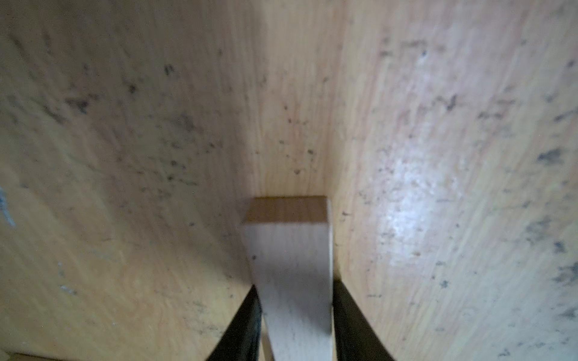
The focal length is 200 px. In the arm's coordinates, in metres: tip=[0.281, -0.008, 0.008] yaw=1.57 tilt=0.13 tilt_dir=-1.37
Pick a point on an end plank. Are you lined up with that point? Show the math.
End plank: pixel (291, 265)
Spot straight below the gripper: (291, 294)
Error right in the picture ≈ 0.002 m
Error up in the picture ≈ 0.031 m
Picture right, in the arm's axes = (cos(yaw), sin(yaw)) = (cos(1.57), sin(1.57)) = (0.001, 1.000)
Picture up, in the arm's axes = (-sin(yaw), cos(yaw)) = (-1.000, 0.001)
Move = error right * picture right + error up * picture up = 0.002 * (0.001, 1.000) + 0.031 * (-1.000, 0.001) = (-0.031, 0.002) m
Goal = tip + move = (0.281, -0.008) + (-0.031, 0.002) = (0.250, -0.006) m
Distance to move = sqrt((-0.031)^2 + 0.002^2) = 0.031 m
Lined up (within 0.02 m)? 0.031 >= 0.02, so no
